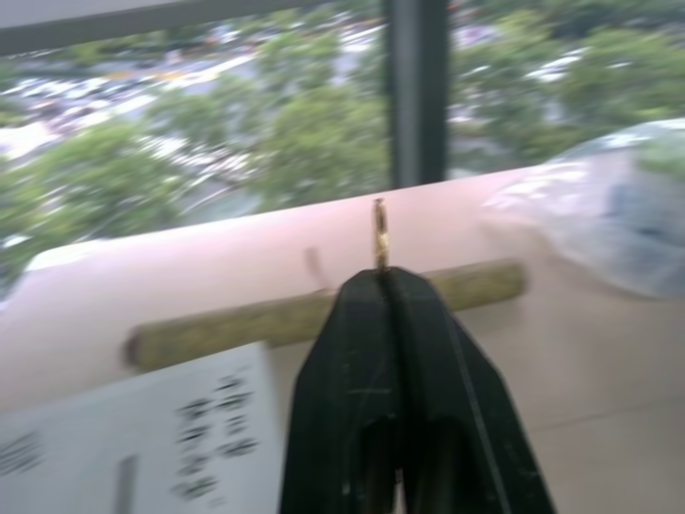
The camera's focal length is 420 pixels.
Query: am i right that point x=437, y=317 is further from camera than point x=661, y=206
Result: Nope.
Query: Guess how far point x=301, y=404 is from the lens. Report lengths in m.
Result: 0.063 metres.
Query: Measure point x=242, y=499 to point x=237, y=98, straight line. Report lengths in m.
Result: 0.985 metres.
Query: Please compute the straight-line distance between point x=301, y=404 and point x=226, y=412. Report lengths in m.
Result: 0.141 metres.
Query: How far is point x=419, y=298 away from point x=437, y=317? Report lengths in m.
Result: 0.007 metres.
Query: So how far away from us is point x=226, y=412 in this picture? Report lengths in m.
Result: 0.188 metres.
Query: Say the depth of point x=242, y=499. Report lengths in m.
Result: 0.156 metres.
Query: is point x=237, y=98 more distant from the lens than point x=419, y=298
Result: Yep.
